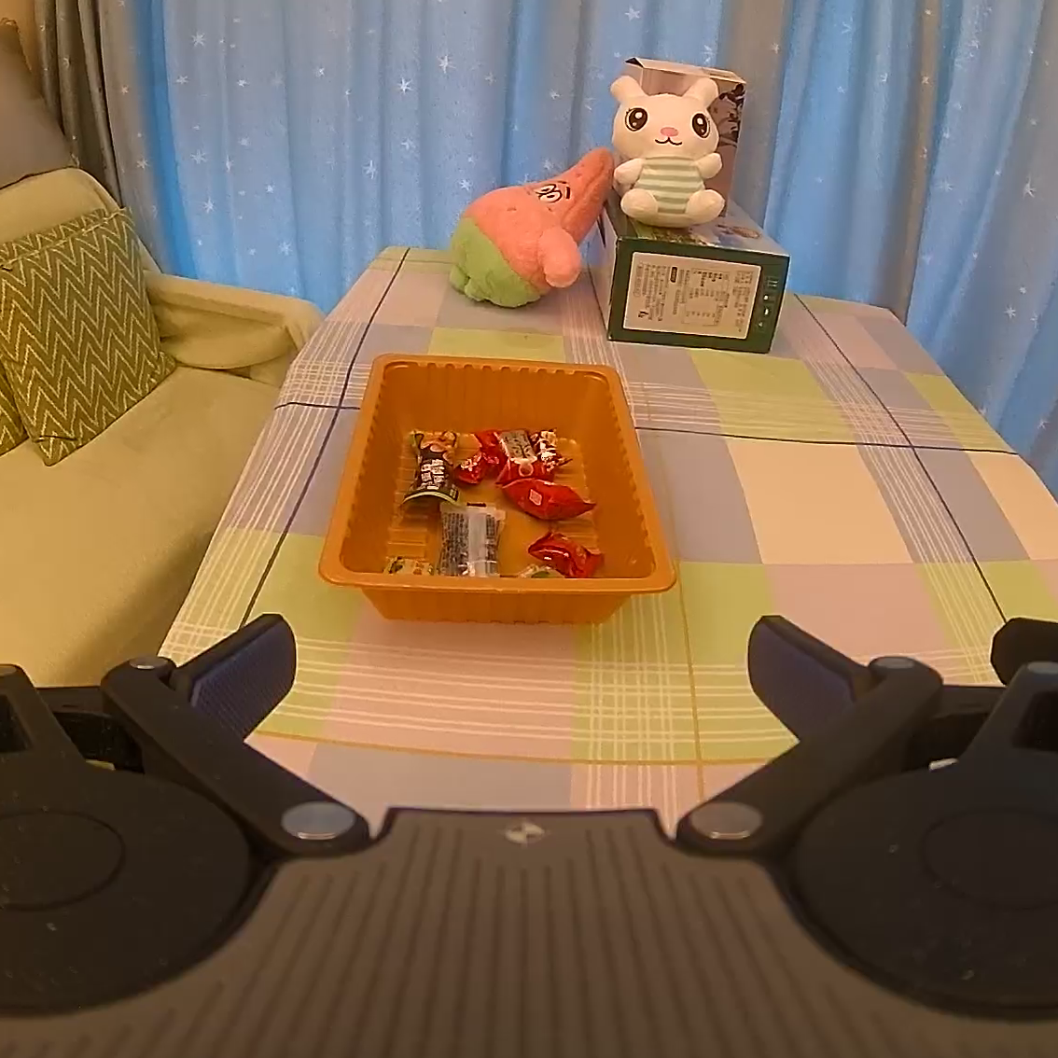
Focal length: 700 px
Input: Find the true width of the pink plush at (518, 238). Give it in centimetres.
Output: 20.6 cm wide.
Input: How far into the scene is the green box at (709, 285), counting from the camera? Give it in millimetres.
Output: Its depth is about 764 mm.
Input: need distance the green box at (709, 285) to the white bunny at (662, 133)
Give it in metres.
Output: Around 0.182 m.
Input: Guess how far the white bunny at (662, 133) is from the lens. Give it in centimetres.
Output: 71.3 cm or so.
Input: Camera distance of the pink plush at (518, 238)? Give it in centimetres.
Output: The pink plush at (518, 238) sits about 80.0 cm away.
